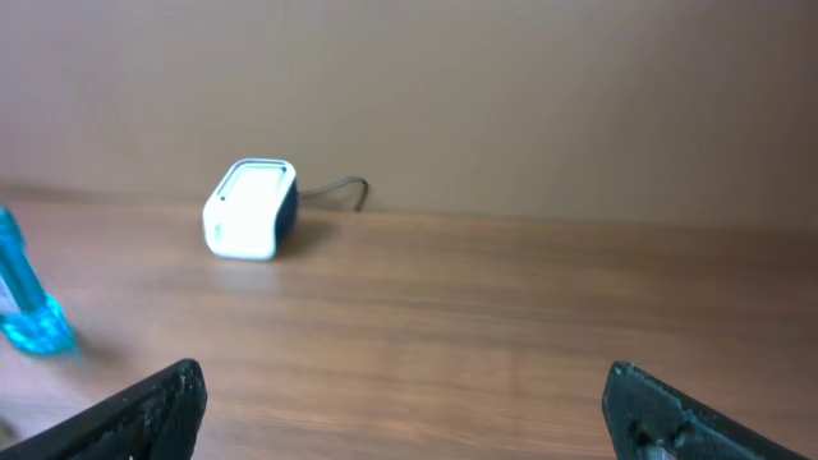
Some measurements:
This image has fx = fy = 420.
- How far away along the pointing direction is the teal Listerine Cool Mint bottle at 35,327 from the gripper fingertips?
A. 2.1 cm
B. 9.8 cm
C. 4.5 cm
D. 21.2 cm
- D.
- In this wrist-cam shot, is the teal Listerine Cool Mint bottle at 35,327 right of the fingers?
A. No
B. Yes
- A.
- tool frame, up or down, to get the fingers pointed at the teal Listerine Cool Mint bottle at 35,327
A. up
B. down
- B.
